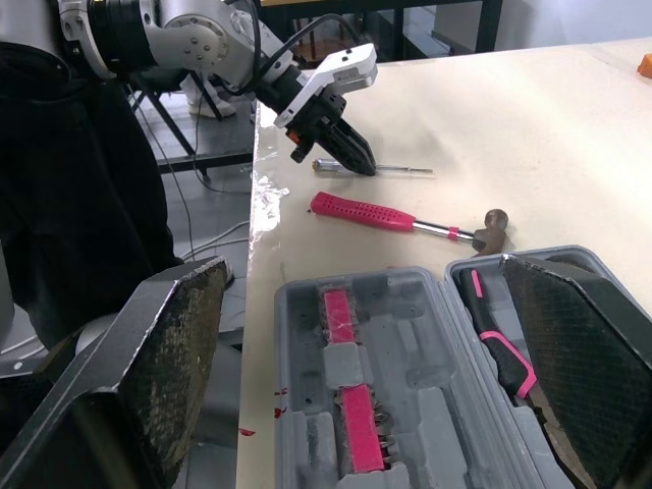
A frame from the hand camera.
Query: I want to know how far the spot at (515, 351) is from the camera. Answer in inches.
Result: 10in
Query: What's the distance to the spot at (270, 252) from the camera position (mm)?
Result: 361mm
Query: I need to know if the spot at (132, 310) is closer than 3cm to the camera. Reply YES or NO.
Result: NO
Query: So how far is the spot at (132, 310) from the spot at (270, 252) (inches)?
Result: 12in
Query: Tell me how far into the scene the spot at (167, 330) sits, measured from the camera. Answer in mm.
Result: 67mm
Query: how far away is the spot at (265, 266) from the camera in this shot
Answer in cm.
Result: 35cm
